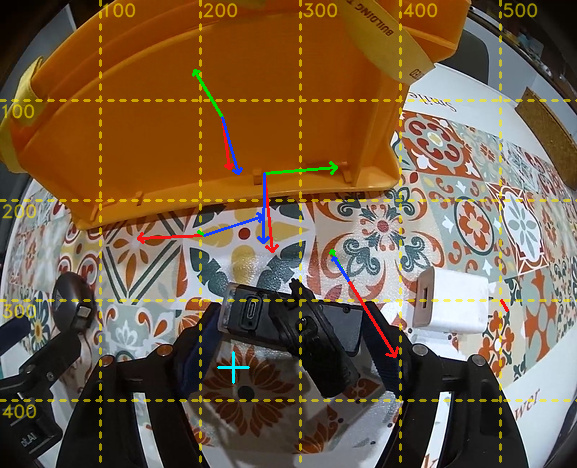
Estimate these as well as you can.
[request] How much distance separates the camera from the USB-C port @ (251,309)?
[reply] 103 mm
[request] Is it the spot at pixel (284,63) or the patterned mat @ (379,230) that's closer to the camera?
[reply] the spot at pixel (284,63)
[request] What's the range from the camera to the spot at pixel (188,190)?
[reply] 138 mm
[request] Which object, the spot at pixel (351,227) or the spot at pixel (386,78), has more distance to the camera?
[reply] the spot at pixel (351,227)
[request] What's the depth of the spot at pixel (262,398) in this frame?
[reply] 105 mm
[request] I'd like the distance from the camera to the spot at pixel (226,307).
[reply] 104 mm
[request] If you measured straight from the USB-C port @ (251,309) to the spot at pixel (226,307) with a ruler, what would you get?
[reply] 13 mm
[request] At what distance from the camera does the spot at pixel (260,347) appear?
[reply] 116 mm
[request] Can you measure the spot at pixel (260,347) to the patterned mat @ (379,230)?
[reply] 104 mm
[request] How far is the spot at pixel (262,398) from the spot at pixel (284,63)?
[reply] 162 mm
